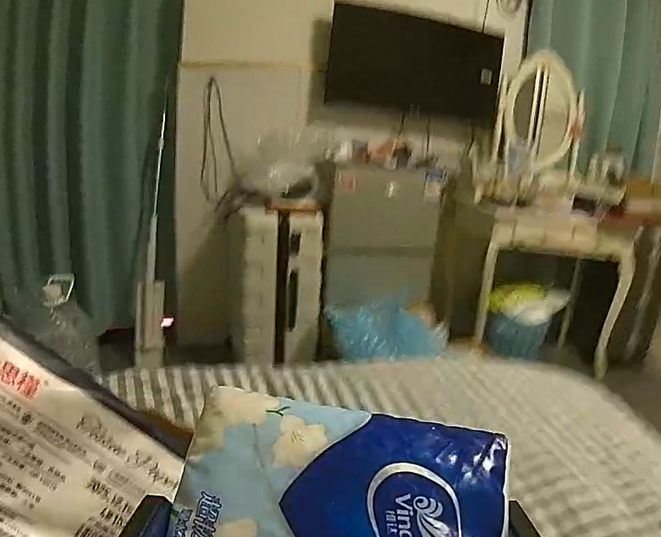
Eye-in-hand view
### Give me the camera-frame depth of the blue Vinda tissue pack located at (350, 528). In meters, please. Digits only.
0.086

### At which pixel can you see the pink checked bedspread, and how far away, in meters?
no pink checked bedspread in this image

